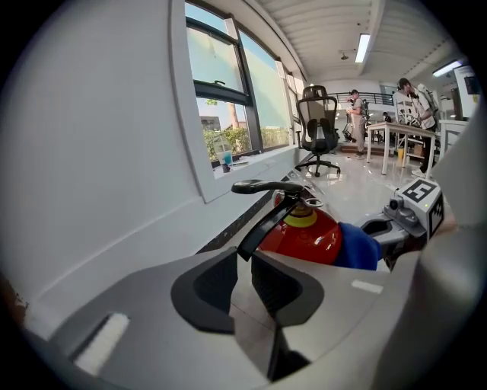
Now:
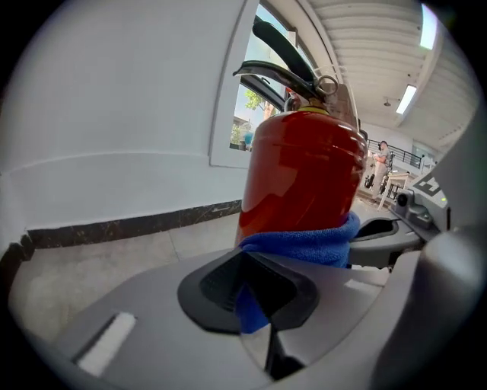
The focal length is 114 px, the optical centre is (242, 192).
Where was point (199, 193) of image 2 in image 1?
[207, 229]
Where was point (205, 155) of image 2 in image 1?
[198, 197]
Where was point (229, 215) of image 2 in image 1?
[238, 231]
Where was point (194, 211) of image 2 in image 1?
[209, 244]
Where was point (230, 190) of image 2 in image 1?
[231, 212]
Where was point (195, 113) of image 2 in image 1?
[170, 165]
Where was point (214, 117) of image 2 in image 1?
[189, 159]
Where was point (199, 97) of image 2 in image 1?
[166, 147]
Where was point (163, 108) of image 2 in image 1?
[139, 177]
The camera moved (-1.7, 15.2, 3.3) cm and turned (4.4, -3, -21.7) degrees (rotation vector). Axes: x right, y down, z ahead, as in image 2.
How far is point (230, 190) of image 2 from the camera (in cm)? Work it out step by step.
Match in image 1: (231, 212)
Lens distortion: small
Corrected for the turn = (231, 212) rotated by (-4.4, 3, 21.7) degrees = (228, 216)
Parallax in y = 216 − 190 = 26 px
Pixels from centre = 216 − 192 = 24 px
Depth = (focal length × move down − pixels from centre × move ahead) ÷ parallax = (114 × 15.2 − 24 × 3.3) ÷ 26 = (1732.8 − 79.2) ÷ 26 = 1653.6 ÷ 26 = 63.6 cm
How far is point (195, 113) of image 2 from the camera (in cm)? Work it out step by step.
Match in image 1: (170, 165)
Lens distortion: too large to triangulate
Depth by eye ≈ 39.4 cm
